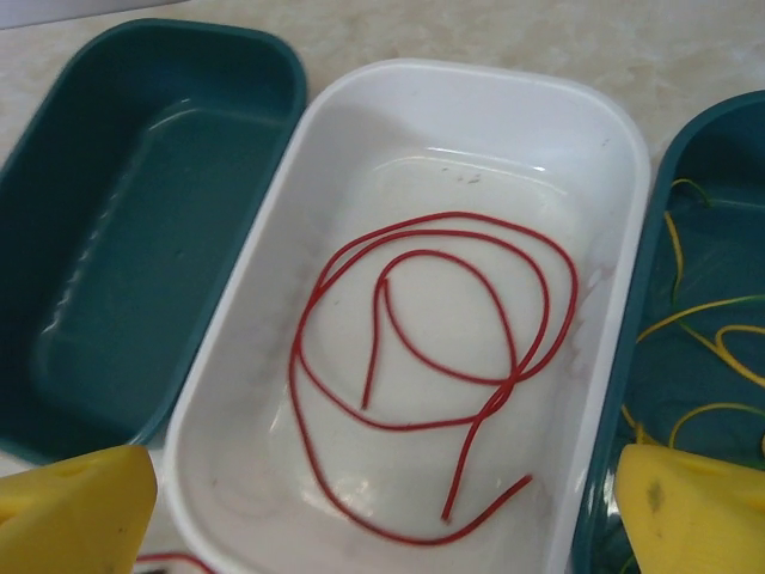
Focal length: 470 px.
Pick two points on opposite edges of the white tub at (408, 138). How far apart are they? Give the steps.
True size ≈ 16.2 cm
Opposite edges: (226, 289), (608, 374)
Apparent size = sqrt((608 - 226)^2 + (374 - 289)^2) = 391 px
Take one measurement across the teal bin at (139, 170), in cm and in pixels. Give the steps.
True size ≈ 24.3 cm
Opposite edges: (15, 453), (203, 24)
Apparent size = sqrt((203 - 15)^2 + (453 - 24)^2) = 468 px
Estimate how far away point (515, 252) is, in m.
0.257
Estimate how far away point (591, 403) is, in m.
0.171
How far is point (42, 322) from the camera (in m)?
0.295
